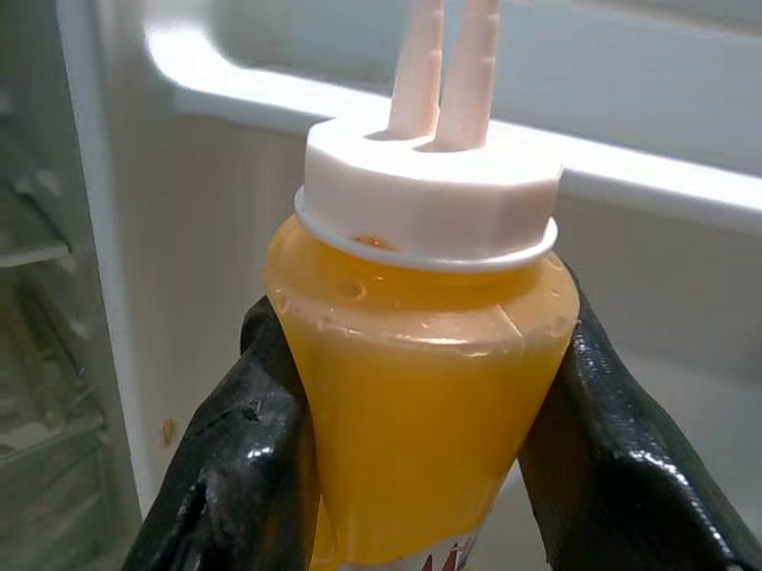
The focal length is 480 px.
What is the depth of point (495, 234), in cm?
5.7
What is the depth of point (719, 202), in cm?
12.1
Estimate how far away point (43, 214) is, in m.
0.373
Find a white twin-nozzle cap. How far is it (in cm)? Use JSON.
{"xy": [411, 189], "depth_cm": 5.4}
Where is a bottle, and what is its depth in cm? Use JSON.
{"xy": [422, 294], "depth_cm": 5.7}
